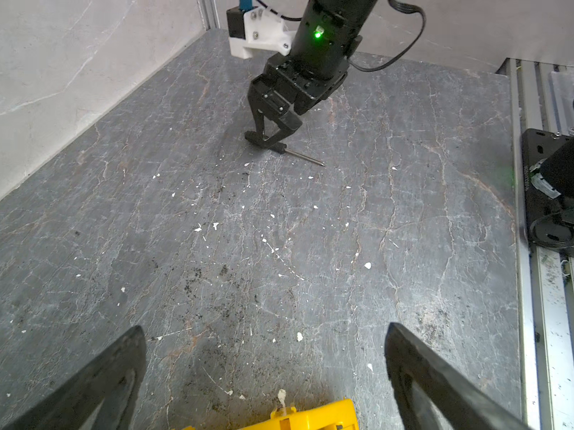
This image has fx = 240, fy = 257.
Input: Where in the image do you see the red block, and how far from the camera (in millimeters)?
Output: There isn't a red block in this view.
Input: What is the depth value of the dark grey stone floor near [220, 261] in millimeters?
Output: 309 mm
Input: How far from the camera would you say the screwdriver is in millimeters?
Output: 400 mm
